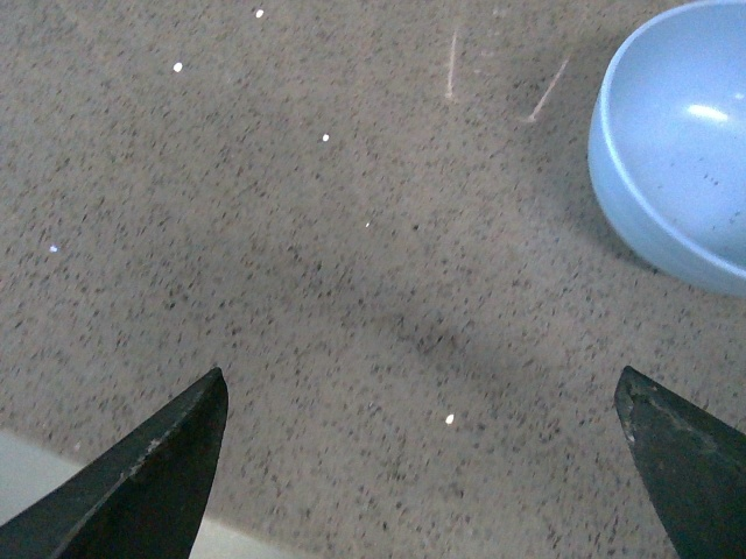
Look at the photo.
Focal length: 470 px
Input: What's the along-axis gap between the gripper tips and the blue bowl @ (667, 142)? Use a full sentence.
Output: Projected onto the approach axis, the distance from the fingertips to the blue bowl @ (667, 142) comes to 16.9 centimeters.
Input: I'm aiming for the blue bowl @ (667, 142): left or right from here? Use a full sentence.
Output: From the hand's current position, the blue bowl @ (667, 142) is to the right.
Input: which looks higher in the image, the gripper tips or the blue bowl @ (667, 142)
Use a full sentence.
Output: The blue bowl @ (667, 142) is higher in the image.
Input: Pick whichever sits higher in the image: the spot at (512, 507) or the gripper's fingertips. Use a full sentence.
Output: The gripper's fingertips are higher in the image.
